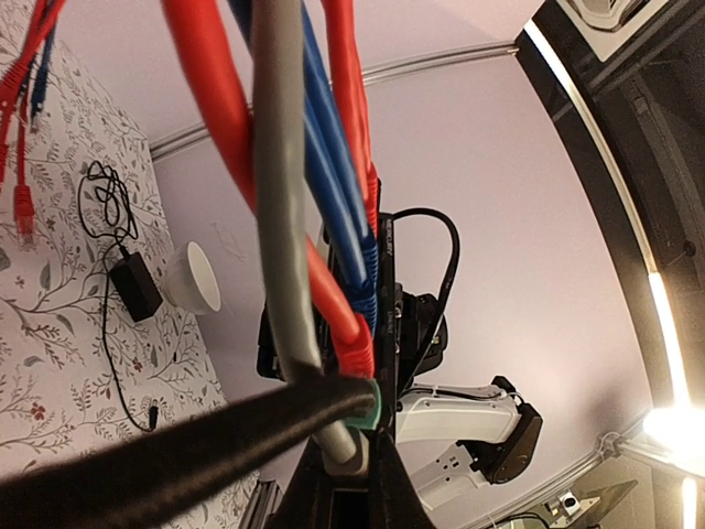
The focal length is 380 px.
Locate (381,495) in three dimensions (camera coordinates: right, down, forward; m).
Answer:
(0.006, 0.047, 0.064)

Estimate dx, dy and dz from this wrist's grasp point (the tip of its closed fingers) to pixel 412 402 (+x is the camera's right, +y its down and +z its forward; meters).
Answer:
(0.063, 0.091, 0.257)

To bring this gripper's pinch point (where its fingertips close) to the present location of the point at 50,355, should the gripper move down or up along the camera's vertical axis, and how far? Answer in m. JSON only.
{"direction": "down", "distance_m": 0.025}

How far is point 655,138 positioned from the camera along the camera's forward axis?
1699 millimetres

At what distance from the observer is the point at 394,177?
2.537 ft

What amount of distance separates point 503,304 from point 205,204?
2.164 feet

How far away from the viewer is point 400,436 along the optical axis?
13.92 inches

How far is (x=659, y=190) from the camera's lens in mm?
1818

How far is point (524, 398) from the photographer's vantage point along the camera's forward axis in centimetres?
71.9

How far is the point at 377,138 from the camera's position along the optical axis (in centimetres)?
78.4

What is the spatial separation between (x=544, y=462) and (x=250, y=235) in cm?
82.7

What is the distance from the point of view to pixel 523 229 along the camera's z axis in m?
0.779

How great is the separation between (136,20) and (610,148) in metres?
2.231

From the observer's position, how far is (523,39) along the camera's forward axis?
2.125m

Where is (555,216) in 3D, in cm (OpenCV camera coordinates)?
(48.7, -10.0, 79.1)

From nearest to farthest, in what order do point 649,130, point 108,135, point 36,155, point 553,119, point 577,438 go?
point 36,155 → point 108,135 → point 577,438 → point 649,130 → point 553,119

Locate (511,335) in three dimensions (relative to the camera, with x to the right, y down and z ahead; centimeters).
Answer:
(34.7, 16.3, 74.0)

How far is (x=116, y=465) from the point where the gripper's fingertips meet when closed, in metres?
0.076

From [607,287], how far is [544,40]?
1804mm

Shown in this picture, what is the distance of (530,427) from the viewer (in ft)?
1.255

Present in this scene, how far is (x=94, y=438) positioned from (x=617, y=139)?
2.819 meters

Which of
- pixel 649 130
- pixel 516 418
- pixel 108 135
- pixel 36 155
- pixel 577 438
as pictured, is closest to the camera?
pixel 36 155

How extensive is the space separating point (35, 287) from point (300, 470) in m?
0.299

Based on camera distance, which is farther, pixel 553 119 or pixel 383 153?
pixel 553 119

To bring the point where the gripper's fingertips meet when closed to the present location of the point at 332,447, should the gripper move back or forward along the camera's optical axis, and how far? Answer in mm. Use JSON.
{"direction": "back", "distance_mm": 25}

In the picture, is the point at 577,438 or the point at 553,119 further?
the point at 553,119

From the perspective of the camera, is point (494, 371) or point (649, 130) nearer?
point (494, 371)
